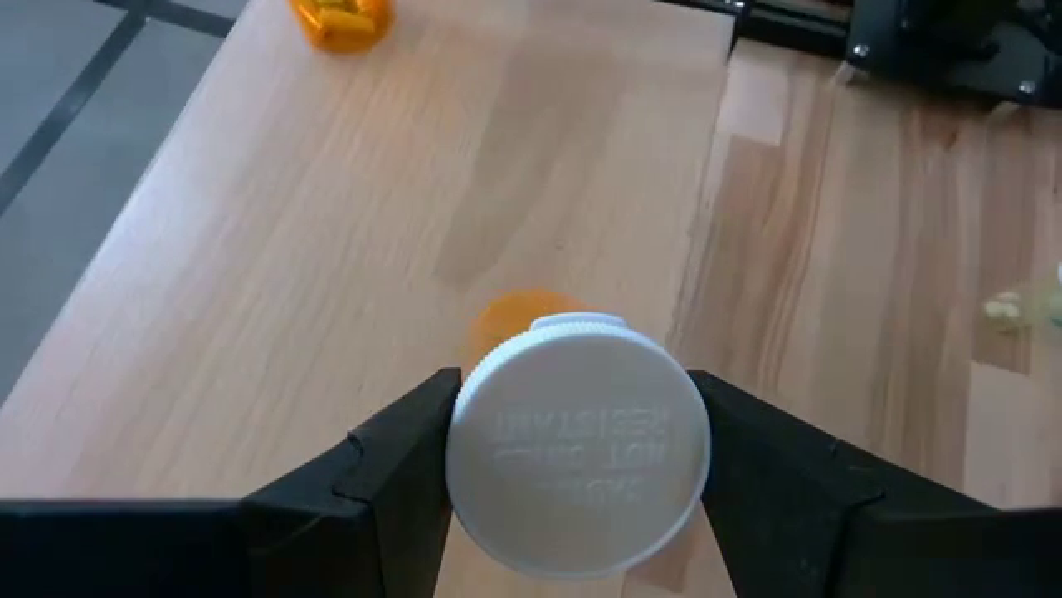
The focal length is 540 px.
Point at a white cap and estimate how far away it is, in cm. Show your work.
Location: (579, 439)
Opposite edges: (447, 446), (709, 446)
Apparent size = 709 − 447 = 262 px
True size ≈ 4.4 cm
Distance from the camera = focal length × true size / apparent size = 540 × 4.4 / 262 = 9.1 cm
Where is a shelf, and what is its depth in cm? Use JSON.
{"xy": [332, 284], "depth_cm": 17.6}
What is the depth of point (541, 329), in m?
0.088
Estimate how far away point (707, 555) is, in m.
0.282
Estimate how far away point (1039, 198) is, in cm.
34.6
